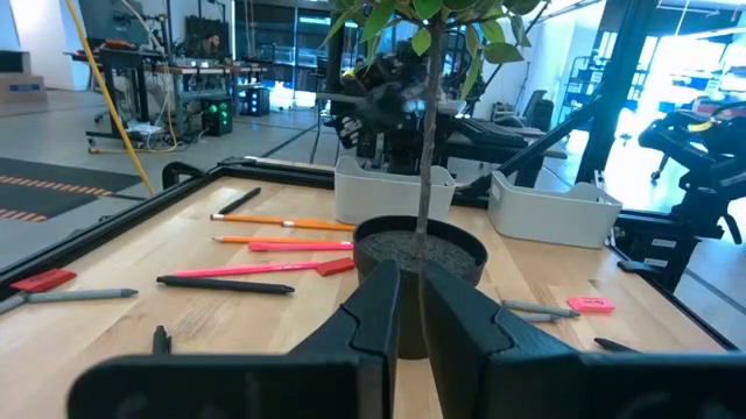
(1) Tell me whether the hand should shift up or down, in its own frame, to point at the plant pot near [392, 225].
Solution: To aim directly at the plant pot near [392, 225], the end effector must shift, in its own frame, down.
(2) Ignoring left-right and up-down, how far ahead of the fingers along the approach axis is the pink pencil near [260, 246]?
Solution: Roughly 367 millimetres.
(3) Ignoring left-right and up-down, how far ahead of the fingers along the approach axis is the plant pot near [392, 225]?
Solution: Roughly 270 millimetres.
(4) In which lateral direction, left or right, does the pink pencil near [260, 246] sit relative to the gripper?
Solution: It's left for the pink pencil near [260, 246].
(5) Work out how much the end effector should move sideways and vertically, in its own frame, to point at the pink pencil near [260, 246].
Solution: You'd move 168 millimetres to the left and 161 millimetres down.
